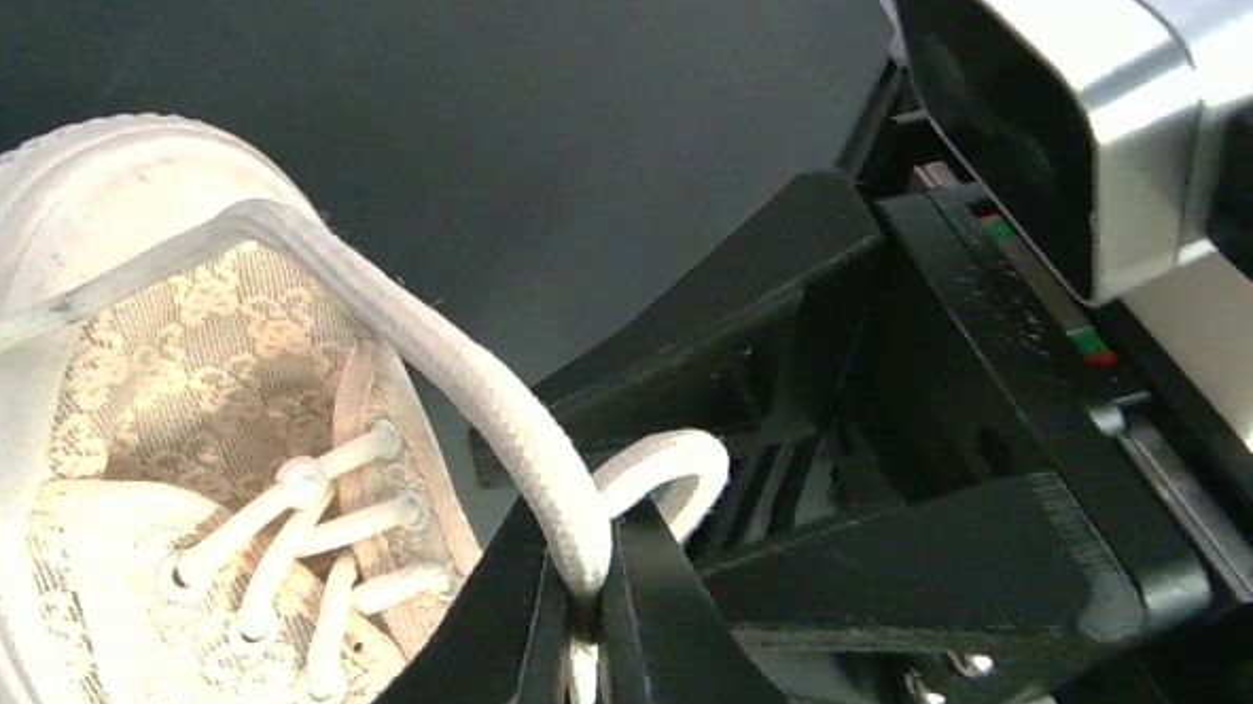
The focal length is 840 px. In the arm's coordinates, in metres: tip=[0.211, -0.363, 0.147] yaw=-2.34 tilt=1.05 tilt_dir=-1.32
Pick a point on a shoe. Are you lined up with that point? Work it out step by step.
Shoe: pixel (181, 522)
Going straight down, the gripper lands at: (282, 543)
Error right in the picture ≈ -0.016 m
Error up in the picture ≈ 0.004 m
Picture right, in the arm's axes = (cos(yaw), sin(yaw)) = (cos(-2.34), sin(-2.34)) = (-0.696, -0.718)
Picture up, in the arm's axes = (-sin(yaw), cos(yaw)) = (0.718, -0.696)
Move = error right × picture right + error up × picture up = -0.016 × (-0.696, -0.718) + 0.004 × (0.718, -0.696) = (0.014, 0.009) m
Goal = tip + move = (0.211, -0.363) + (0.014, 0.009) = (0.225, -0.354) m
Distance to move = √(0.014² + 0.009²) = 0.017 m
Lined up (within 0.02 m)? 0.017 < 0.02, so yes
